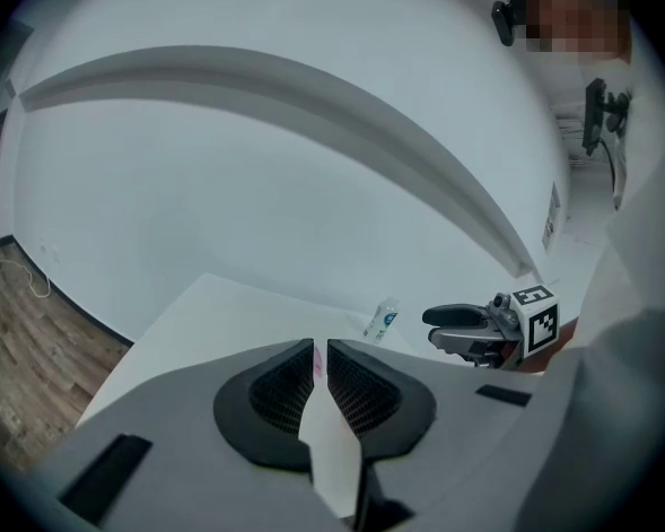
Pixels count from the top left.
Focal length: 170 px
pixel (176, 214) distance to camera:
47.3cm.
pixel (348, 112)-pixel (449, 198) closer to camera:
Pixel (348, 112).
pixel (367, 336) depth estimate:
55.5cm.
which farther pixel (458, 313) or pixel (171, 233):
Pixel (171, 233).
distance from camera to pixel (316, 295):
69.9cm.
